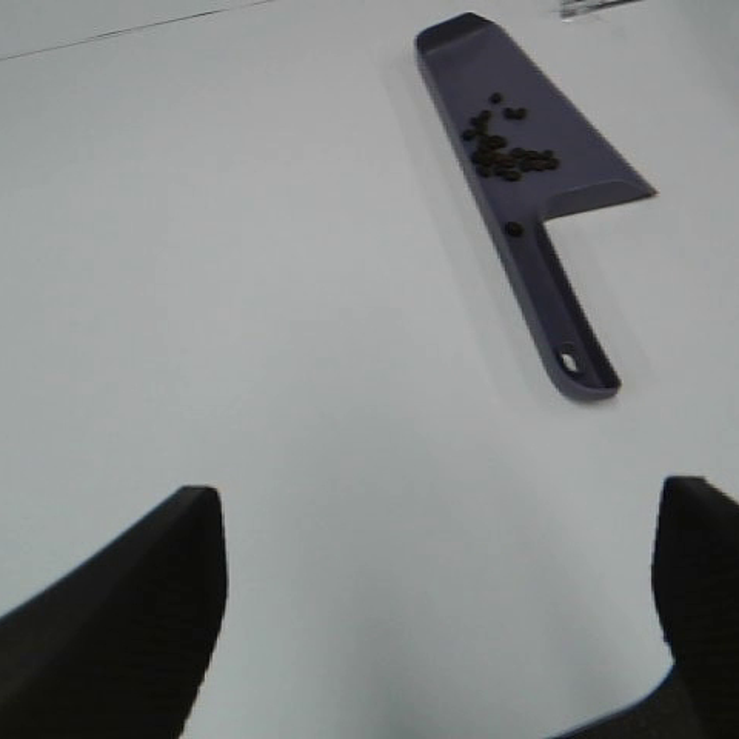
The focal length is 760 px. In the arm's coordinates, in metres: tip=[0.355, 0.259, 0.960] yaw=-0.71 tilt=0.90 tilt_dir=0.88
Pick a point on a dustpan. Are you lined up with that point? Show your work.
Dustpan: at (539, 153)
Spot straight below the gripper: (431, 697)
Error right in the picture ≈ 0.069 m
Error up in the picture ≈ 0.337 m
Picture right, in the arm's axes = (cos(yaw), sin(yaw)) = (cos(-0.71), sin(-0.71)) = (0.758, -0.652)
Picture up, in the arm's axes = (-sin(yaw), cos(yaw)) = (0.652, 0.758)
Move = error right × picture right + error up × picture up = 0.069 × (0.758, -0.652) + 0.337 × (0.652, 0.758) = (0.272, 0.210) m
Target = tip + move = (0.355, 0.259) + (0.272, 0.210) = (0.627, 0.469) m
Distance to move = √(0.272² + 0.210²) = 0.344 m
Lined up (within 0.02 m)? 0.344 ≥ 0.02, so no
